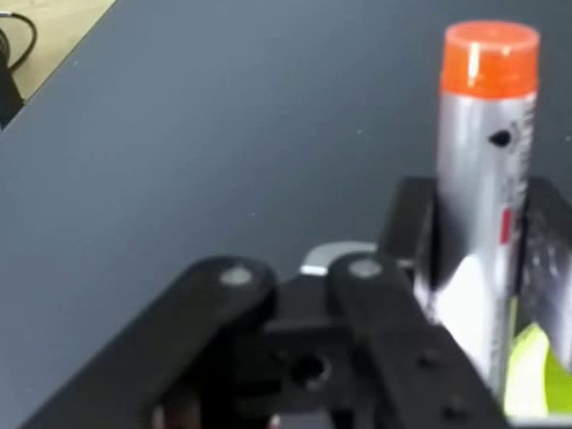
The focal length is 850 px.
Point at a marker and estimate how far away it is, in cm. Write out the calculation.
Location: (490, 49)
Edges: (435, 201), (521, 210)
Apparent span = √((521 − 435)² + (210 − 201)²) = 86 px
Real span ≈ 1.6 cm
Distance from the camera = focal length × real span ÷ apparent span = 850 × 1.6 ÷ 86 = 15.8 cm
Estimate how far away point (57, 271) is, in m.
0.379
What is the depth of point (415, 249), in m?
0.144
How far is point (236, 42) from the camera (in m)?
0.437
